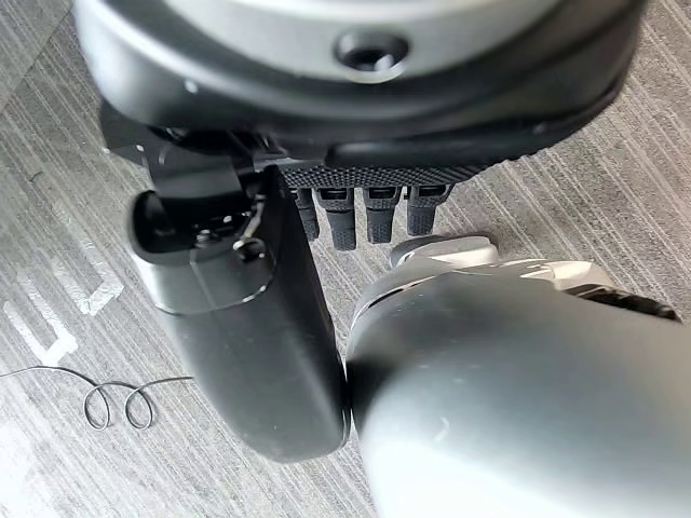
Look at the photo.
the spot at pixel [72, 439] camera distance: 0.80 m
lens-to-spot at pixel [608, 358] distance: 0.07 m
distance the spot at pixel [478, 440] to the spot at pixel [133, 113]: 0.09 m
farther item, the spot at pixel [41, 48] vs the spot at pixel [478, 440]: The spot at pixel [41, 48]
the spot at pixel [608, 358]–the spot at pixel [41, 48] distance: 1.02 m
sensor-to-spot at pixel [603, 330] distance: 0.08 m
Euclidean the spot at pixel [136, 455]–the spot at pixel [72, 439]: 0.19 m
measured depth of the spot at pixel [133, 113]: 0.05 m
